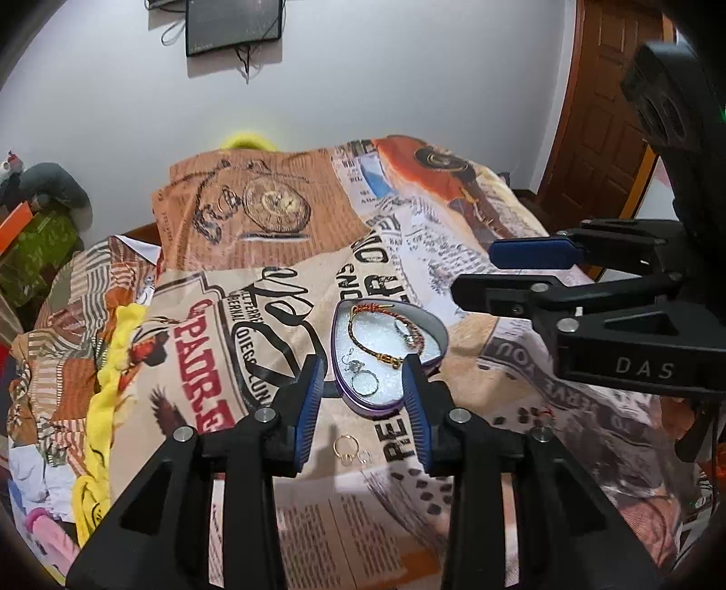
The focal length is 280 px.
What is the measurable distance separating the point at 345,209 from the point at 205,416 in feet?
1.489

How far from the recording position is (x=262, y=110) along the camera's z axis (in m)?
0.987

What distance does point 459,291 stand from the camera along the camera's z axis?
128 millimetres

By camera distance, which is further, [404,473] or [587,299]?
[404,473]

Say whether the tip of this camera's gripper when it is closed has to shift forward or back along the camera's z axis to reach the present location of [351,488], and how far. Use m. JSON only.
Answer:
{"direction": "forward", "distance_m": 0.035}

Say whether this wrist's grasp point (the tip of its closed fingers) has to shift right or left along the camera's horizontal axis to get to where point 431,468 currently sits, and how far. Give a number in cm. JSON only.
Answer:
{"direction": "right", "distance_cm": 1.9}

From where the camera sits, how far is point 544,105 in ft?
4.462

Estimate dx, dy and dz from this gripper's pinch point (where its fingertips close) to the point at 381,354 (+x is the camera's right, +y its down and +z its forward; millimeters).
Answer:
(15, 16, 92)

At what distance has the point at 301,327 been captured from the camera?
24.9 cm

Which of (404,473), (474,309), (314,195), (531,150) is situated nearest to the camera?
(474,309)

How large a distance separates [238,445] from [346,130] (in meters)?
1.412

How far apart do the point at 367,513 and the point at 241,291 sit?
0.265 metres

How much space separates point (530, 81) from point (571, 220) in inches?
41.04

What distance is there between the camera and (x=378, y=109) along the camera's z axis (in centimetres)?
116.4

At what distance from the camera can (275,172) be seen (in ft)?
1.741

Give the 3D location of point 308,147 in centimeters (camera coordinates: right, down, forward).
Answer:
(-26.7, -69.9, 119.8)

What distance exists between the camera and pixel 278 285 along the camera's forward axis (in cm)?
33.0

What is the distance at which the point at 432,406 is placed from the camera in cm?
8.2

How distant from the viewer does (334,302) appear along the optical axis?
276 mm

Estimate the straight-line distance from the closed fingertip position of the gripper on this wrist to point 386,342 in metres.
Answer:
0.104

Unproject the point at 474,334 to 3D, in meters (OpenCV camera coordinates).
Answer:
(0.105, 0.040, 0.249)

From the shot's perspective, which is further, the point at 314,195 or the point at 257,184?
the point at 314,195

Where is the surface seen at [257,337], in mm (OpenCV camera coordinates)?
(-96, 41, 239)

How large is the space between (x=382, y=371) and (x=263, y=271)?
0.266m

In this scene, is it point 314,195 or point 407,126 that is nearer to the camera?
point 314,195

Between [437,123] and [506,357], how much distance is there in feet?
4.952

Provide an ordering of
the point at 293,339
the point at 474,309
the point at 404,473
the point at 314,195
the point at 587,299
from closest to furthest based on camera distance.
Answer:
1. the point at 587,299
2. the point at 474,309
3. the point at 404,473
4. the point at 293,339
5. the point at 314,195
